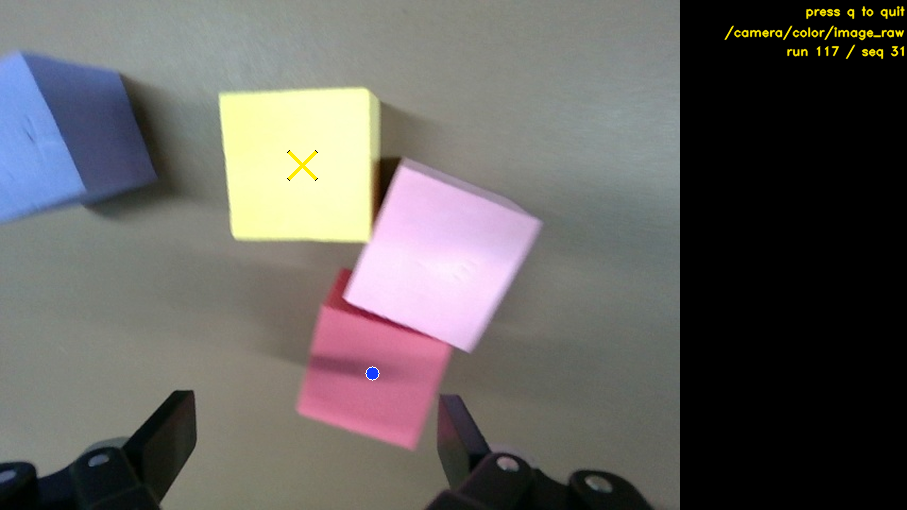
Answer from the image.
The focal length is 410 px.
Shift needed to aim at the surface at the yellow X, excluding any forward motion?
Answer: left: 0.01 m, up: 0.10 m
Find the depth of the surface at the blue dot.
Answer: 0.19 m
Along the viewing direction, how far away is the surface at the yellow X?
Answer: 0.16 m
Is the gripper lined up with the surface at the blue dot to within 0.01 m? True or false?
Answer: false
